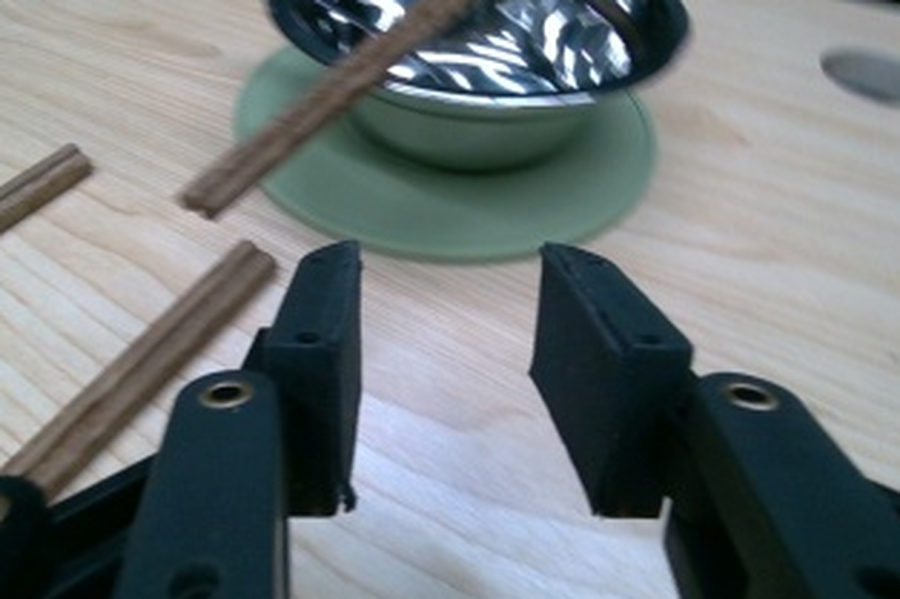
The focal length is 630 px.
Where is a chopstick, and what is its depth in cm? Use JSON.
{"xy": [70, 439], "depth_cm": 14.4}
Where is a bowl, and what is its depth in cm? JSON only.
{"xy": [488, 98], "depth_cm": 16.2}
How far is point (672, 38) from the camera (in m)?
0.191
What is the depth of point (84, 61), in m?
0.265
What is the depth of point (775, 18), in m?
0.322
